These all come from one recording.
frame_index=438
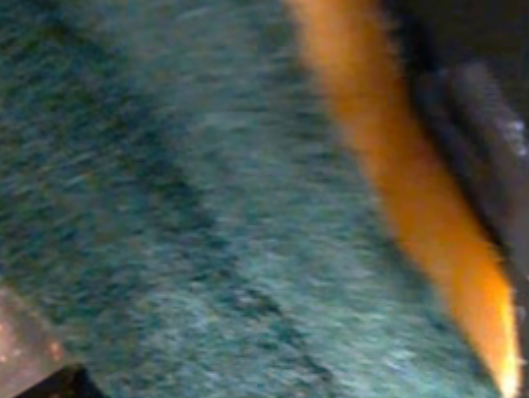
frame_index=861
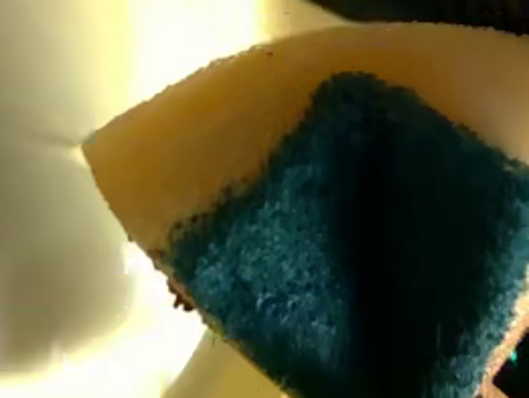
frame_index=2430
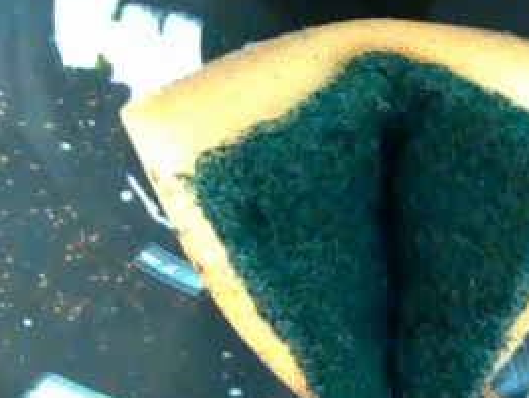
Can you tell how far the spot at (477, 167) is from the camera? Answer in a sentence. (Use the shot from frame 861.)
The image puts the spot at (477, 167) at a depth of 6.5 centimetres.
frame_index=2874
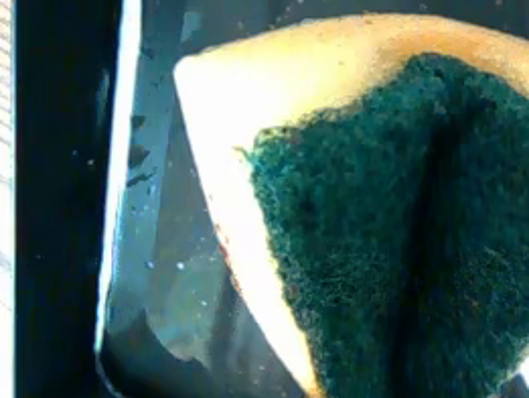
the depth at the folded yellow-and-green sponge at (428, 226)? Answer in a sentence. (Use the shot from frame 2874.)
Measured from the camera, the folded yellow-and-green sponge at (428, 226) is 7.2 centimetres away.
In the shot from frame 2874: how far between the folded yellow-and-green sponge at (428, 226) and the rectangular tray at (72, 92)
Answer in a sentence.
The folded yellow-and-green sponge at (428, 226) and the rectangular tray at (72, 92) sit about 18.5 centimetres from each other.
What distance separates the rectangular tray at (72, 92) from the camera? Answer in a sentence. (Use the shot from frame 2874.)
The range from the camera to the rectangular tray at (72, 92) is 23.4 centimetres.
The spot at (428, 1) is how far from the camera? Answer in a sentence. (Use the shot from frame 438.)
The distance from the camera to the spot at (428, 1) is 8.4 centimetres.
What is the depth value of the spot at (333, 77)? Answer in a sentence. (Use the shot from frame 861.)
Relative to the camera, the spot at (333, 77) sits at a depth of 7.2 centimetres.
